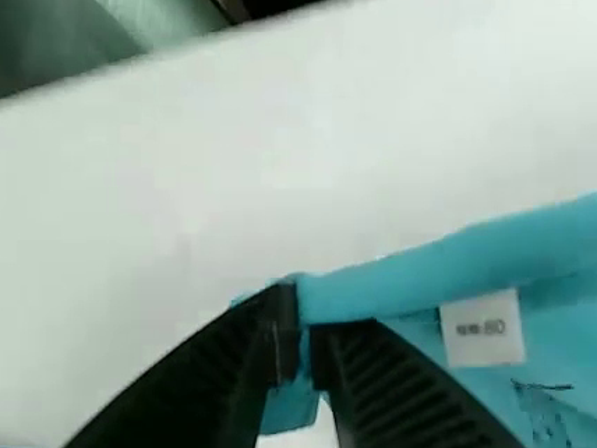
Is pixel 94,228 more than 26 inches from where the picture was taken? no
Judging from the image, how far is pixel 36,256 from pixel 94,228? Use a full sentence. Between pixel 36,256 and pixel 94,228, the distance is 1.8 inches.
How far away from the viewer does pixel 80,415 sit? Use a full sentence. The camera sees pixel 80,415 at a depth of 14.6 inches.
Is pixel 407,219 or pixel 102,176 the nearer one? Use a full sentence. Pixel 407,219 and pixel 102,176 differ in depth, and the closer of them is pixel 407,219.
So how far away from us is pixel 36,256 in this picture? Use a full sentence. Pixel 36,256 is at a depth of 16.9 inches.
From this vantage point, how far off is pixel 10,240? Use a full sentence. Seen from the camera, pixel 10,240 lies at a depth of 17.5 inches.
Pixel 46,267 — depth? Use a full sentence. Pixel 46,267 appears at a camera distance of 16.6 inches.
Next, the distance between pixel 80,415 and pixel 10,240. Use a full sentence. The Euclidean distance from pixel 80,415 to pixel 10,240 measures 5.6 inches.
